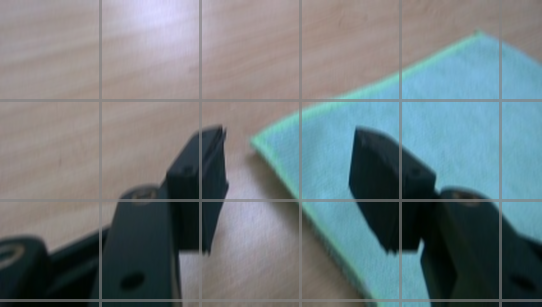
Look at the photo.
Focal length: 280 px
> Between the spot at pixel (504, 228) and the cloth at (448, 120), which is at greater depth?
the cloth at (448, 120)
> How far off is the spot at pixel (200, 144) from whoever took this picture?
88 millimeters
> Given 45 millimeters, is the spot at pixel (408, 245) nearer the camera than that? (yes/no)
no
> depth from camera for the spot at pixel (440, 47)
226 millimeters
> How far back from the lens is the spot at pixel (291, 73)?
186 millimeters
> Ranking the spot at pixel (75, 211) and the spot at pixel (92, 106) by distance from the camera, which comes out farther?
the spot at pixel (92, 106)
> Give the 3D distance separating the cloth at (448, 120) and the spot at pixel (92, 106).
221 millimeters
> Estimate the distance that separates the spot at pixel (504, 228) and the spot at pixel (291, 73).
148 millimeters
